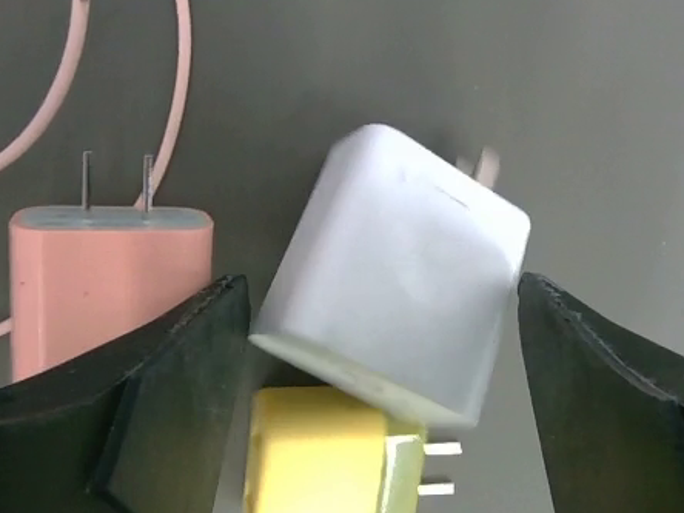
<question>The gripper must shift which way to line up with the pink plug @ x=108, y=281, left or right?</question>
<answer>Left</answer>
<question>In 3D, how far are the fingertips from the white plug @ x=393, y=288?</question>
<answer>About 0.017 m</answer>
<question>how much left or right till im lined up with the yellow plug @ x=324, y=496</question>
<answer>0.014 m to the left</answer>
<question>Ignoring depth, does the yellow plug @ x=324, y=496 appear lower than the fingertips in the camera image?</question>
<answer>Yes</answer>
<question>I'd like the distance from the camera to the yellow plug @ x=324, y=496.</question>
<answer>About 0.146 m</answer>
